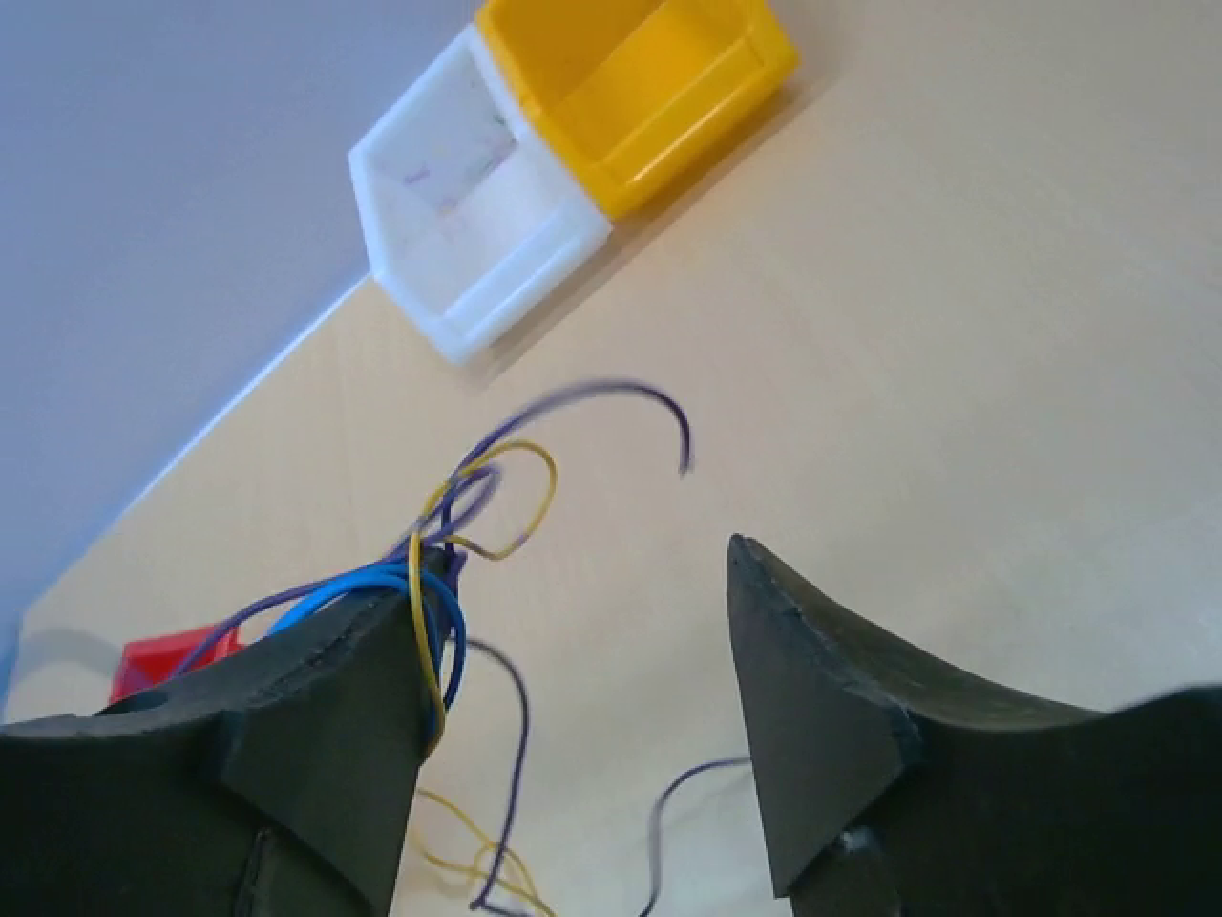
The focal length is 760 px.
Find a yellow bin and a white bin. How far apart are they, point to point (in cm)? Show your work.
Yellow bin: pixel (631, 86), depth ≈ 47.1 cm
White bin: pixel (478, 220), depth ≈ 51.5 cm
Offset across the image ≈ 12.5 cm
Depth offset = 51.5 - 47.1 = 4.4 cm
Distance = √(offset across the image² + depth offset²) = √(12.5² + 4.4²) = 13.3 cm
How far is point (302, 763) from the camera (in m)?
0.079
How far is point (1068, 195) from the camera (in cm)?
28.8
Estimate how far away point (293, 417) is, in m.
0.580
